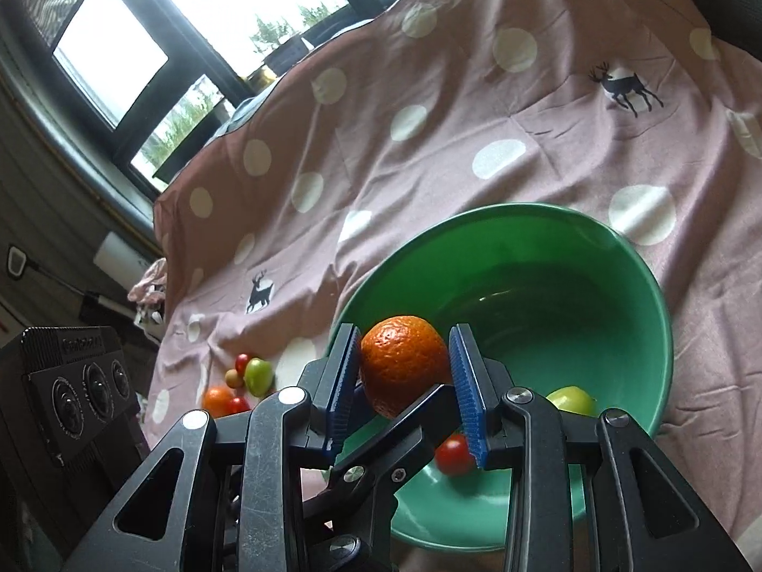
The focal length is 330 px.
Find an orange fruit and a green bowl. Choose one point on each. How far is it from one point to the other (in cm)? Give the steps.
Orange fruit: pixel (403, 354), depth ≈ 12.5 cm
Green bowl: pixel (556, 297), depth ≈ 22.4 cm
Offset across the image ≈ 11.0 cm
Depth offset = 22.4 − 12.5 = 9.9 cm
Straight-line distance = √(offset across the image² + depth offset²) = √(11.0² + 9.9²) = 14.8 cm
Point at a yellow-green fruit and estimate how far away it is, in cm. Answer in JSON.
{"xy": [574, 400], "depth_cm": 15.6}
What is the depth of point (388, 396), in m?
0.120
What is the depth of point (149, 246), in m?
1.099
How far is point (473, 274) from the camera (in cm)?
25.9
